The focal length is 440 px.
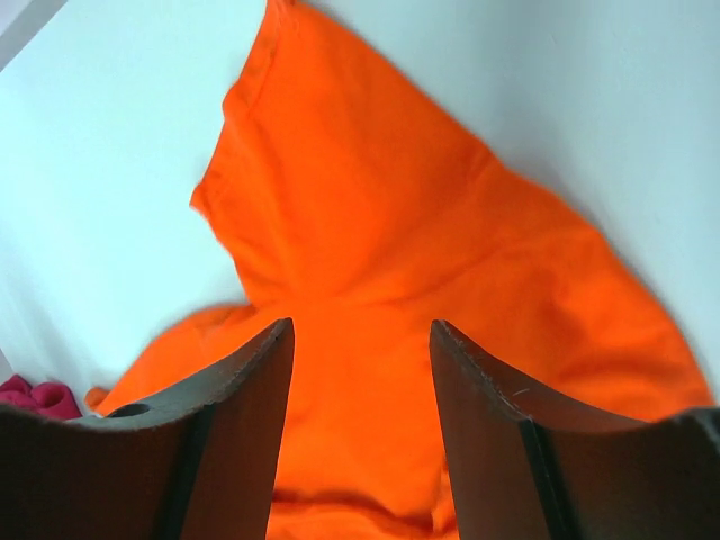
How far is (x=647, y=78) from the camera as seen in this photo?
0.157 meters

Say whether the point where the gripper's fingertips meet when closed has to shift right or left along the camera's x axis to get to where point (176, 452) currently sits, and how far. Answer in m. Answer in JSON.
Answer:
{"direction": "left", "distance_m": 0.023}

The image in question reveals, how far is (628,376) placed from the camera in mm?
192

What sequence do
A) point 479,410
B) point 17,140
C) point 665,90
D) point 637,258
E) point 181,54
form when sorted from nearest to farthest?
point 479,410, point 665,90, point 637,258, point 181,54, point 17,140

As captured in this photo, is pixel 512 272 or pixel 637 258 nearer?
pixel 637 258

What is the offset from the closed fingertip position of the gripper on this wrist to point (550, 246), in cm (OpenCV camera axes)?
(8.2, -2.8, 4.1)

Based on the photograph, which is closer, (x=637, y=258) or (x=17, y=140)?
(x=637, y=258)

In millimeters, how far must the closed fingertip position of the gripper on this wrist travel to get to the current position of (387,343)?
113

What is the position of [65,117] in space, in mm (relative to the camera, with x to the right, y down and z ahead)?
(-240, -125, 349)

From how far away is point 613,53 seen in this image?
0.522 ft

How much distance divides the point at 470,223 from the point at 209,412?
16.4 cm

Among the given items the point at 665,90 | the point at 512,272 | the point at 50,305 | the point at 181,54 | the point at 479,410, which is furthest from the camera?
the point at 50,305

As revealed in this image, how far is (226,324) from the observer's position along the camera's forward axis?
325 mm

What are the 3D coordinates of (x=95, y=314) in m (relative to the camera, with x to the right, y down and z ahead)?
(-0.279, 0.043, 0.450)

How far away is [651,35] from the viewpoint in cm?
15.2

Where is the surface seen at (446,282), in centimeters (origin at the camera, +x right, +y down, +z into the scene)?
(4.1, 0.5, 22.4)

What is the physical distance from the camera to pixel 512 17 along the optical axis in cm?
17.0

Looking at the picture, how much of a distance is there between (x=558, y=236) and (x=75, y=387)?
1.983 ft

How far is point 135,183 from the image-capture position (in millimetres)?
335

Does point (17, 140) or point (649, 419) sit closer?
point (649, 419)

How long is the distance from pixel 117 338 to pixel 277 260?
0.268 m

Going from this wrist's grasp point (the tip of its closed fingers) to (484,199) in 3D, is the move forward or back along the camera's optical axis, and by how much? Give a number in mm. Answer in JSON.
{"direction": "forward", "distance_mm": 51}

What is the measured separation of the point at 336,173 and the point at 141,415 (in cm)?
18.7

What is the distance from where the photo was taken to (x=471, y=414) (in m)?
0.088

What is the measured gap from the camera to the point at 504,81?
18.0 centimetres

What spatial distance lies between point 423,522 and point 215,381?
260 millimetres

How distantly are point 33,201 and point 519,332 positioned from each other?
0.469m
